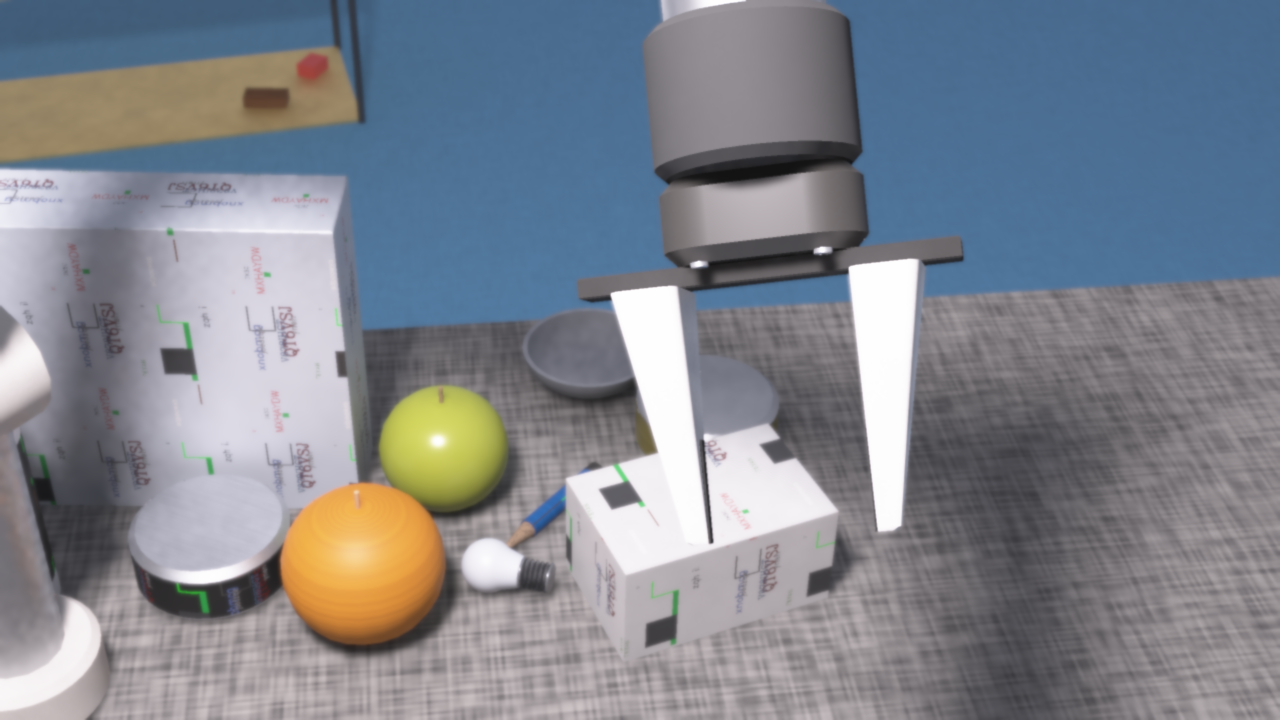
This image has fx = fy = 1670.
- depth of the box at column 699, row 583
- 85.5 centimeters.
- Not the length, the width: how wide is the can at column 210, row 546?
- 8.0 centimeters.
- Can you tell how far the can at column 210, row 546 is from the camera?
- 87.8 centimeters.
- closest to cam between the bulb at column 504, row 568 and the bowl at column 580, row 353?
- The bulb.
